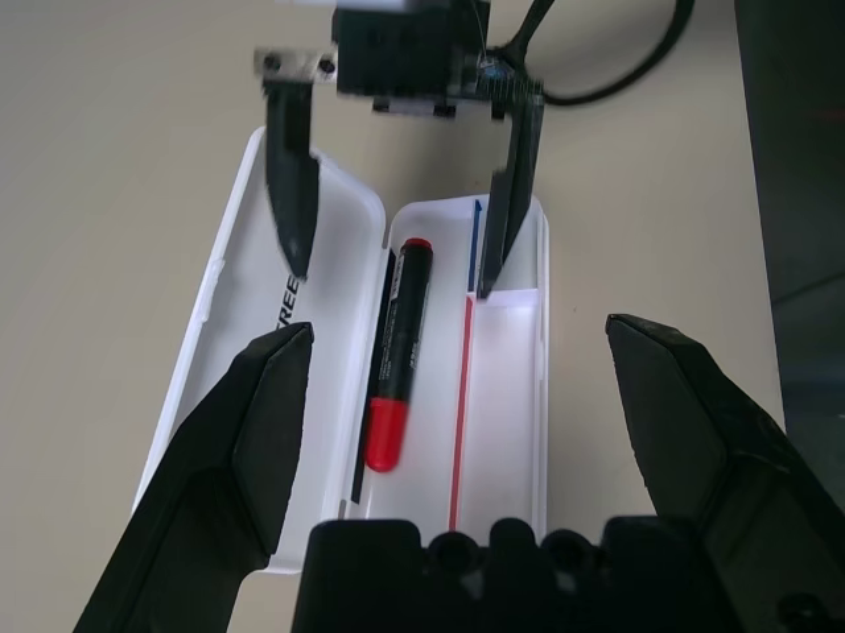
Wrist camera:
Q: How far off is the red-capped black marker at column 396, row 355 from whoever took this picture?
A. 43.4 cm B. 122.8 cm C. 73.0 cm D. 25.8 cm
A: D. 25.8 cm
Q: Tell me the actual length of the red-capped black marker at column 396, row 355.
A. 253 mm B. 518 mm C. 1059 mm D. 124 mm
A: D. 124 mm
